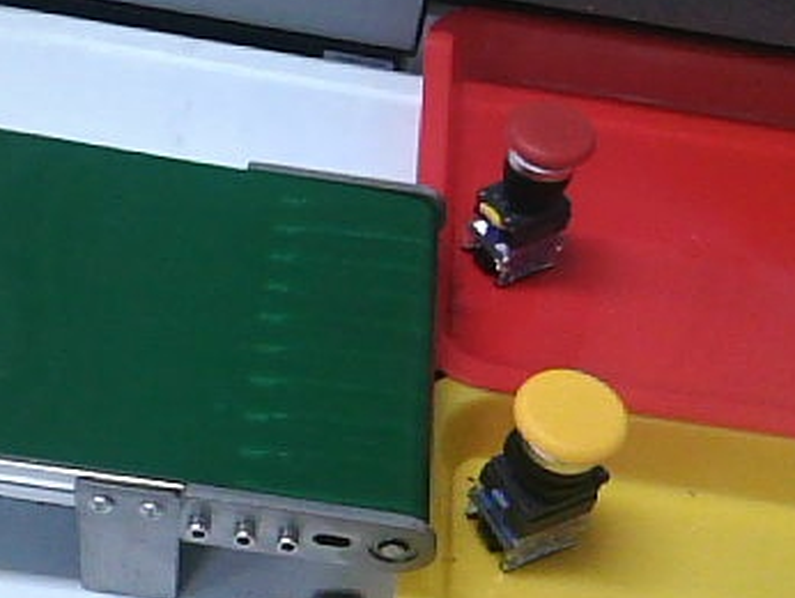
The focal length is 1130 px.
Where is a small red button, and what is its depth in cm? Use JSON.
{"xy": [552, 134], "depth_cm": 46.3}
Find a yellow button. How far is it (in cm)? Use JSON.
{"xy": [568, 410], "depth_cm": 37.5}
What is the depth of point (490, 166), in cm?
56.6
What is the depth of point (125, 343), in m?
0.382
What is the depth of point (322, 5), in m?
0.592
